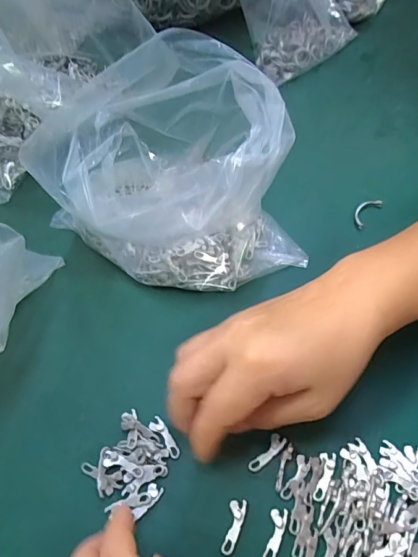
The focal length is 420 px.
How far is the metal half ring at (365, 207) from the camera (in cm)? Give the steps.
Endpoints: (381, 200), (356, 227)
Real size ≈ 3.2 cm
Size in pixels = √((381 − 356)² + (227 − 200)²) = 37 px
Depth = focal length × real size / size in pixels = 420 × 3.2 / 37 = 36.3 cm
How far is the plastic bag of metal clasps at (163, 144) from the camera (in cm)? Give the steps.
Endpoints: (20, 148), (291, 148)
Real size ≈ 19.6 cm
Size in pixels = 291 − 20 = 271 px
Depth = focal length × real size / size in pixels = 420 × 19.6 / 271 = 30.4 cm
